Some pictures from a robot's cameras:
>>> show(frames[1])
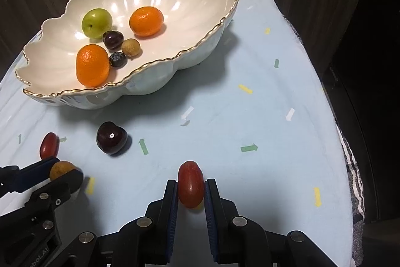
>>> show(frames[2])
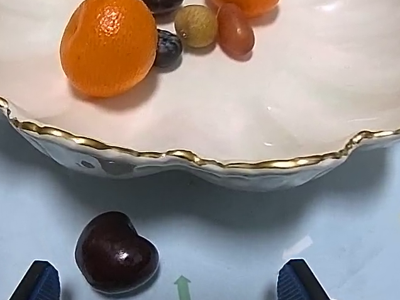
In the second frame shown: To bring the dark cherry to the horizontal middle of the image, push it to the right.
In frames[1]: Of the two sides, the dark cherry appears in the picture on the left.
